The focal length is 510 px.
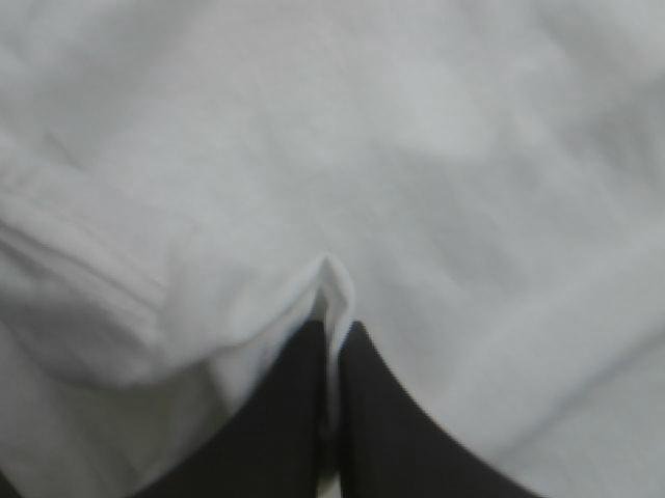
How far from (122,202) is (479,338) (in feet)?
0.347

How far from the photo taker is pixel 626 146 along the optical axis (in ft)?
0.520

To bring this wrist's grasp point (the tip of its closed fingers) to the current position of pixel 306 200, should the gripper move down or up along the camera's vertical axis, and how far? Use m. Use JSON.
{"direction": "up", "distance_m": 0.038}

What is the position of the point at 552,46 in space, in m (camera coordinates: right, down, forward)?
(0.064, -0.051, 0.149)

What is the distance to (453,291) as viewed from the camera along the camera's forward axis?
0.490 feet

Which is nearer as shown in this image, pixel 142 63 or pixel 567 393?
pixel 142 63

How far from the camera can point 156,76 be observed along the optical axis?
12.0 cm

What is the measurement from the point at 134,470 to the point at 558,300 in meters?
0.128

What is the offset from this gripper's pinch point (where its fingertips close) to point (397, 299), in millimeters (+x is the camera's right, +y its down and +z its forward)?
(18, -10, 24)

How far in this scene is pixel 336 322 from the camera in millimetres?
117

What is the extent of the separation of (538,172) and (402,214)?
0.045 m

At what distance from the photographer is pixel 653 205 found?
0.165 m

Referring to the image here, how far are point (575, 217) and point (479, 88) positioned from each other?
2.00 inches

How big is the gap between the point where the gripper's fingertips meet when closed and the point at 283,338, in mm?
13

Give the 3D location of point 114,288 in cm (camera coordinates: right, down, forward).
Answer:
(-4.7, 1.4, 11.4)

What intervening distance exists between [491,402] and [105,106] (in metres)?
0.130

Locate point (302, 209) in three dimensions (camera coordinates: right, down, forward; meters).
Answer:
(-0.007, -0.004, 0.134)

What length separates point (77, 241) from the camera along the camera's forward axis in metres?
0.113

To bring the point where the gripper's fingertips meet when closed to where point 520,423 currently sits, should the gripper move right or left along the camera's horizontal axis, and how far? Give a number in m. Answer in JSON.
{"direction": "right", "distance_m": 0.055}

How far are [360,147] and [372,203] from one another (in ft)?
0.051

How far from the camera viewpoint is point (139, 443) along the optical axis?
125 mm

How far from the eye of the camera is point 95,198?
0.385 feet

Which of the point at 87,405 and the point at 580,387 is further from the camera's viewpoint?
the point at 580,387

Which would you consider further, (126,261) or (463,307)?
(463,307)

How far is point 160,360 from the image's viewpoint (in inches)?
4.62
